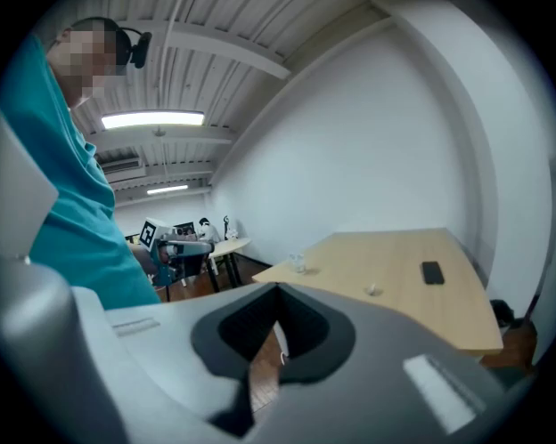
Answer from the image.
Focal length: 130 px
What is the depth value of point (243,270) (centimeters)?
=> 269.5
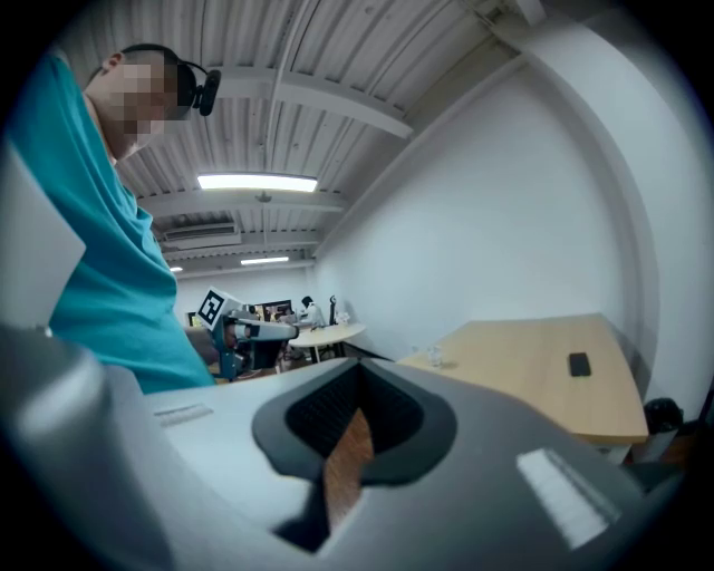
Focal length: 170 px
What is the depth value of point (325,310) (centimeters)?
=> 497.4
